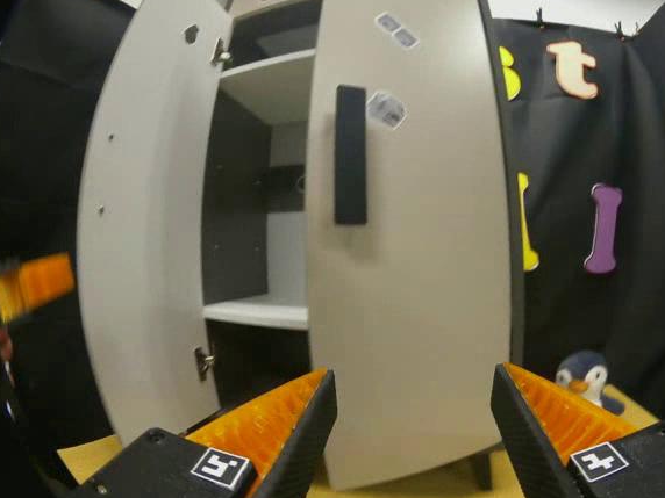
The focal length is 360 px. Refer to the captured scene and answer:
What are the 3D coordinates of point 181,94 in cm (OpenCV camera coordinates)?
(-26.8, -28.5, 48.5)

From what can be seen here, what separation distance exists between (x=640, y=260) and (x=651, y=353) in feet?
1.222

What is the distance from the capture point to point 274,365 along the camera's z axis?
2.603ft

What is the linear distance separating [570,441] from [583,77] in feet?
4.136

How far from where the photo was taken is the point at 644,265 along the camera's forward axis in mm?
747

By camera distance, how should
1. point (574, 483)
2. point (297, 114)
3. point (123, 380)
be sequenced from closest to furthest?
point (574, 483)
point (123, 380)
point (297, 114)

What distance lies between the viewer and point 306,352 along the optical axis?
801 millimetres

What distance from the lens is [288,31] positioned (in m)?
0.621

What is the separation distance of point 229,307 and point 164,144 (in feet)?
1.094

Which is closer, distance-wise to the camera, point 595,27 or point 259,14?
point 259,14

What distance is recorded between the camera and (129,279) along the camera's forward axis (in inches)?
16.80

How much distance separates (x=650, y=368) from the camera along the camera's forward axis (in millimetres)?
713

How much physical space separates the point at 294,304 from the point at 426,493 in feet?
1.493

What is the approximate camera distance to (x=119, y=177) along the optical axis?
39.7 centimetres

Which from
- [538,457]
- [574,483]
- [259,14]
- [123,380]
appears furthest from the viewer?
[259,14]

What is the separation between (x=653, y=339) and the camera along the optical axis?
718mm

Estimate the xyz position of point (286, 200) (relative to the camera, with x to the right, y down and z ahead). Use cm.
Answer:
(-11.2, -13.0, 82.7)

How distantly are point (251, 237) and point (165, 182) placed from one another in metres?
0.284

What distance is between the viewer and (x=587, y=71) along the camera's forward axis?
79.0 centimetres

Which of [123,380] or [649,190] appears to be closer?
[123,380]

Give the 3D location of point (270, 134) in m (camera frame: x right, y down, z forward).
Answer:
(-0.160, -0.309, 0.796)

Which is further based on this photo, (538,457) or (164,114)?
(164,114)

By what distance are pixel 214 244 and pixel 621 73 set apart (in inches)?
54.72
